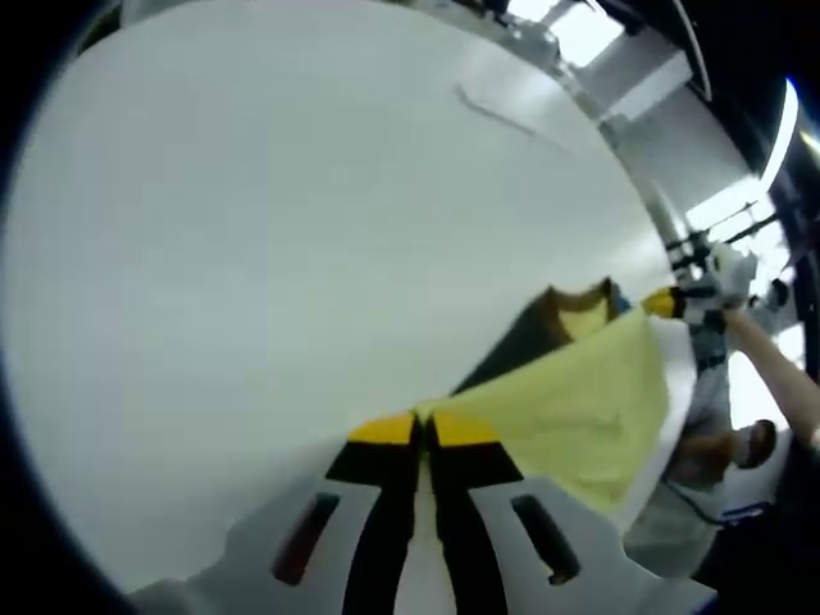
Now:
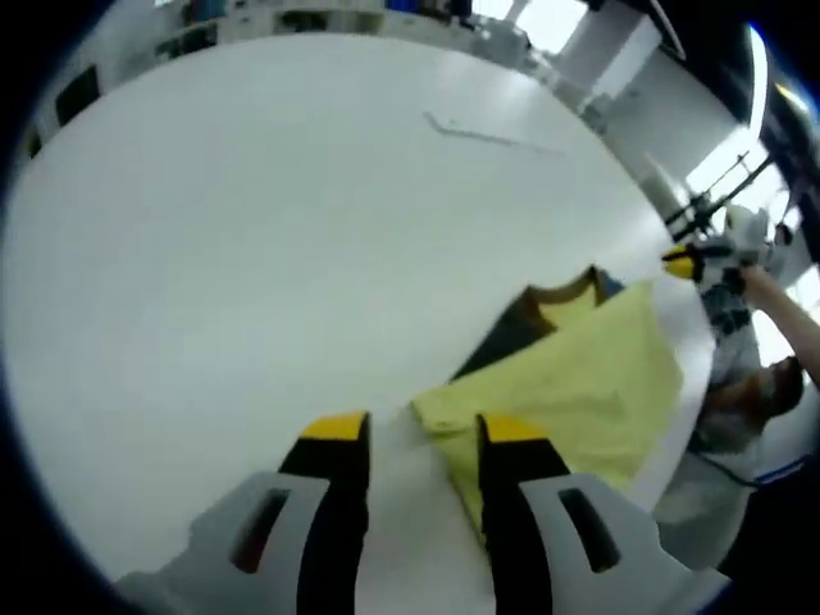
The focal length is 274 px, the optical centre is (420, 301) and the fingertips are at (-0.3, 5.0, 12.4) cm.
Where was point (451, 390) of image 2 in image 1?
[460, 400]
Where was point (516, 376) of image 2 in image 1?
[524, 389]
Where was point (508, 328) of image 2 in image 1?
[525, 331]
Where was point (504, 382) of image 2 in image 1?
[514, 394]
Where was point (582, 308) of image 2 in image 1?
[595, 321]
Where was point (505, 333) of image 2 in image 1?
[522, 338]
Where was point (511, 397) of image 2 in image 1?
[518, 412]
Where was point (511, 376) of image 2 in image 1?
[520, 388]
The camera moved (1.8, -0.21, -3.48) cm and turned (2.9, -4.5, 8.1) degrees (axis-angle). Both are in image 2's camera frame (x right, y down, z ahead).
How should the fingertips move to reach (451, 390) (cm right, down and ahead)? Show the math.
Same point in image 1: (460, 400)
Lens distortion: small
Without the rotation = (460, 400) rotated by (-2.9, 4.5, -8.1) degrees = (498, 409)
Shift in x = 498 - 451 = 47 px
Pixels from centre = 498 - 420 = 78 px
Depth = (focal length * move right - pixels from centre * move ahead) / shift = (274 * 1.8 - 78 * (-3.48)) / 47 = (493.2 - (-271.44)) / 47 = 764.64 / 47 = 16.3 cm
Right of the camera: about 2.0 cm
Down from the camera: about 5.5 cm
Offset = (right, down, depth) - fingertips = (2.0, 5.5, 16.3) - (-0.3, 5.0, 12.4) = (2.3, 0.5, 3.9) cm
Would closing now pinch that exact spot? no
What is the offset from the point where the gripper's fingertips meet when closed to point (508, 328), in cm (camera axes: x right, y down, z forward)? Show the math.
Same point in image 1: (525, 331)
Lens distortion: small
Without the rotation = (525, 331) rotated by (-2.9, 4.5, -8.1) degrees = (555, 329)
Shift in x = 555 - 508 = 47 px
Pixels from centre = 555 - 420 = 135 px
Depth = (focal length * move right - pixels from centre * move ahead) / shift = (274 * 1.8 - 135 * (-3.48)) / 47 = (493.2 - (-469.8)) / 47 = 963 / 47 = 20.5 cm
Right of the camera: about 6.9 cm
Down from the camera: about 2.1 cm
Offset = (right, down, depth) - fingertips = (6.9, 2.1, 20.5) - (-0.3, 5.0, 12.4) = (7.2, -2.9, 8.1) cm
Would closing now pinch that exact spot? no
